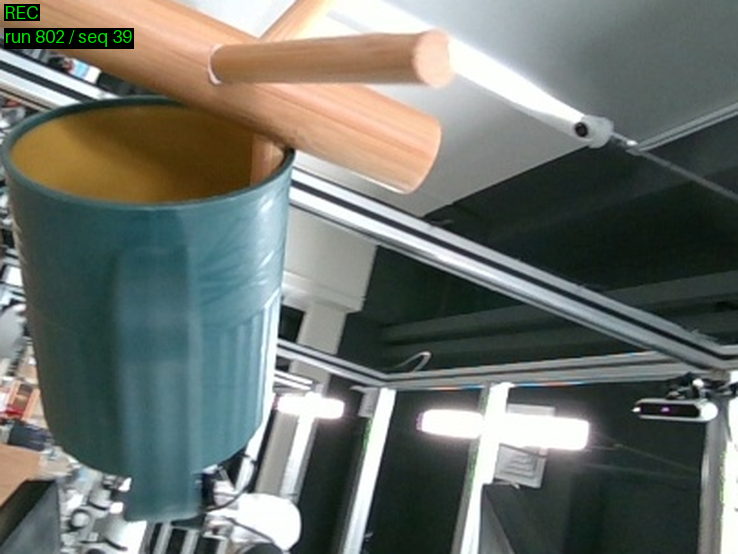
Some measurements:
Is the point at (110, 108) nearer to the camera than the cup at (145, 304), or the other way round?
cup at (145, 304)
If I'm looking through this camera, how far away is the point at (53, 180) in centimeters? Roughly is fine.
19
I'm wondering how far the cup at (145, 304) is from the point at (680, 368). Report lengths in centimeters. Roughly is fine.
122
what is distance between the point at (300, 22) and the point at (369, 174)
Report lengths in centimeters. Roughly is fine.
5
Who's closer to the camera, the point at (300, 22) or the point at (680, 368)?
point at (300, 22)
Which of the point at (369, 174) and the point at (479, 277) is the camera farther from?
point at (479, 277)
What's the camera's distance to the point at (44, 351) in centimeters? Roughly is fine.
19
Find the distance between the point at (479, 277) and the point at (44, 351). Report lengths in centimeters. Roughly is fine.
84
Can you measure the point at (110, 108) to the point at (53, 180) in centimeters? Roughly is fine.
3
